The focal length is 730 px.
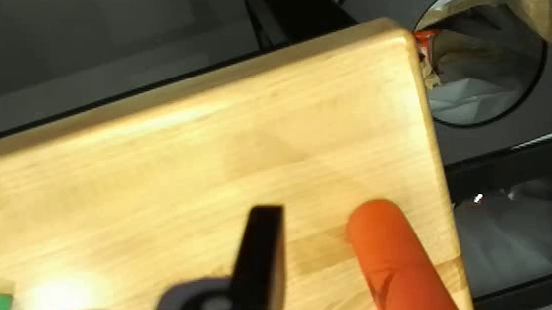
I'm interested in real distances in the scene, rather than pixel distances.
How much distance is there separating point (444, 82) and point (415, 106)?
0.77m

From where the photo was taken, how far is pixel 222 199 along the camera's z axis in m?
0.43

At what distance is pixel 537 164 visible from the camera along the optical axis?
41.30 inches

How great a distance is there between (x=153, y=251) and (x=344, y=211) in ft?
0.38

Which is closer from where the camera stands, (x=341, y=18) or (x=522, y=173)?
(x=341, y=18)

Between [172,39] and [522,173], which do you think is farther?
[172,39]

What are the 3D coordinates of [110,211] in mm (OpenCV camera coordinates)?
(-91, 31, 420)

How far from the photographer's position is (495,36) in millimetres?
1215

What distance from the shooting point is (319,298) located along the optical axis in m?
0.46

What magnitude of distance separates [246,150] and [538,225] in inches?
32.72

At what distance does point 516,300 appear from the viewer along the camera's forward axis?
1.12 metres

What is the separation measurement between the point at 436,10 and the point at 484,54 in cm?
12.4

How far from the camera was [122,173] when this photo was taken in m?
0.41

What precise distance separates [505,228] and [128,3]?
0.75m

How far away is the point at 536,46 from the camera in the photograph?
1091 millimetres

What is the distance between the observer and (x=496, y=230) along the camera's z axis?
1.13m

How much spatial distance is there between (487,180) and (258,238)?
0.97 meters

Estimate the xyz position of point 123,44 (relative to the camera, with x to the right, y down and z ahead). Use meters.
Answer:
(-0.269, -0.200, 1.345)

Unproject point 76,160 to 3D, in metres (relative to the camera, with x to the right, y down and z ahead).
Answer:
(-0.106, 0.003, 0.406)

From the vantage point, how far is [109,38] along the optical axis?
1337 millimetres

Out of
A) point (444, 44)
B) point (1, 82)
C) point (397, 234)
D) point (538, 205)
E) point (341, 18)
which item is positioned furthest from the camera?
point (1, 82)

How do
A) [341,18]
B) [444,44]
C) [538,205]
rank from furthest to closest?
1. [444,44]
2. [538,205]
3. [341,18]

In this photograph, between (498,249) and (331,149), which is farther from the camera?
(498,249)
